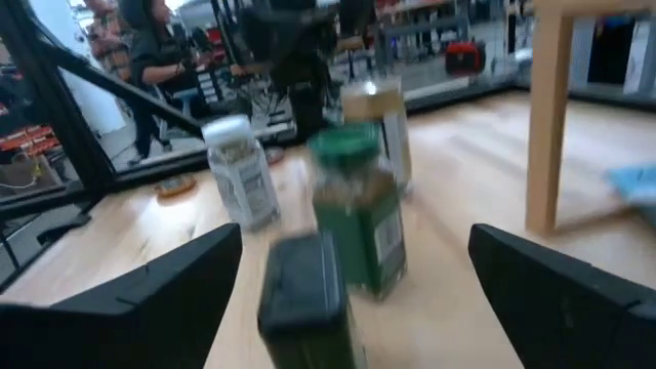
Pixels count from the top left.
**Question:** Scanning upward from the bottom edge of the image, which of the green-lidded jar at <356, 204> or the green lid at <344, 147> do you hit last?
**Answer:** the green lid

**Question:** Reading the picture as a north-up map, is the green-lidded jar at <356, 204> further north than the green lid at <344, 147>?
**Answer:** no

